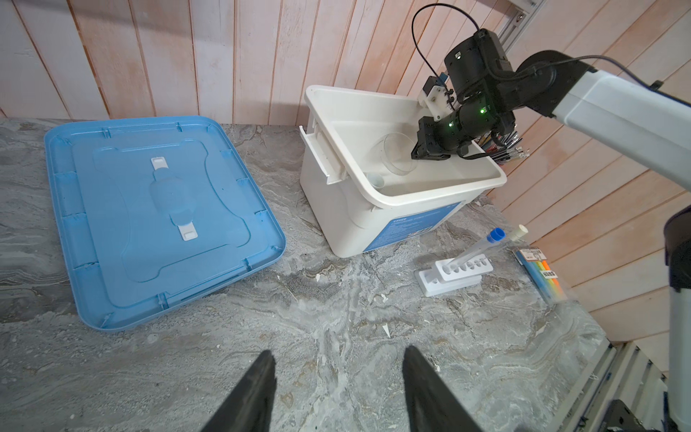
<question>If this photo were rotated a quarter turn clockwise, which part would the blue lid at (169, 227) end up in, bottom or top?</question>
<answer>top</answer>
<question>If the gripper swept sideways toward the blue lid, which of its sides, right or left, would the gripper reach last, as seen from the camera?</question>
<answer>left</answer>
